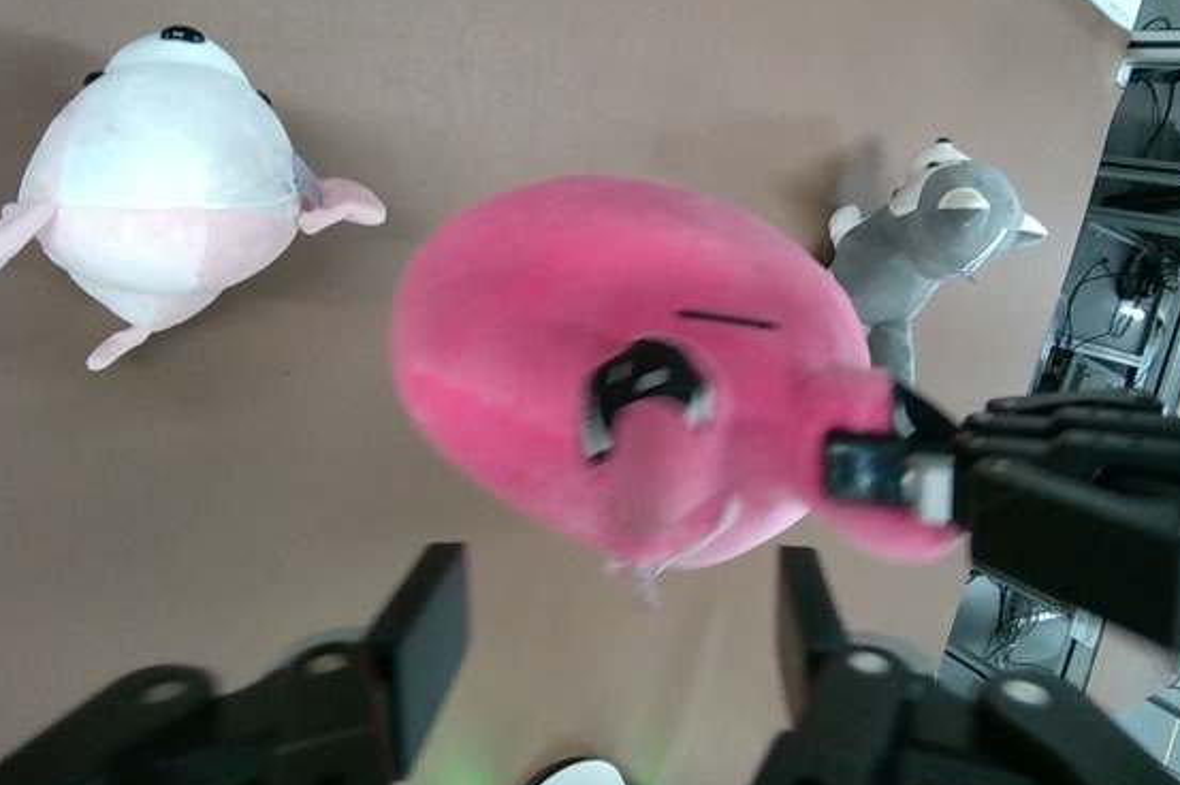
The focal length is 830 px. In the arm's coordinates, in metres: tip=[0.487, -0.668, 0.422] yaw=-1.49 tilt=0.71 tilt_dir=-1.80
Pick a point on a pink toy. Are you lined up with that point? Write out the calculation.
Pink toy: at (619, 353)
Going straight down, the gripper lands at: (196, 261)
Gap right in the image ≈ 0.098 m
Gap up in the image ≈ -0.004 m
Image right, in the arm's axes = (cos(yaw), sin(yaw)) = (cos(-1.49), sin(-1.49)) = (0.081, -0.997)
Image up, in the arm's axes = (-sin(yaw), cos(yaw)) = (0.997, 0.081)
Move = gap right * image right + gap up * image up = 0.098 * (0.081, -0.997) + (-0.004) * (0.997, 0.081) = (0.004, -0.098) m
Target = tip + move = (0.487, -0.668) + (0.004, -0.098) = (0.491, -0.766) m
Length of the move = sqrt(0.004^2 + (-0.098)^2) = 0.098 m
Lined up (within 0.02 m)? 0.098 >= 0.02, so no
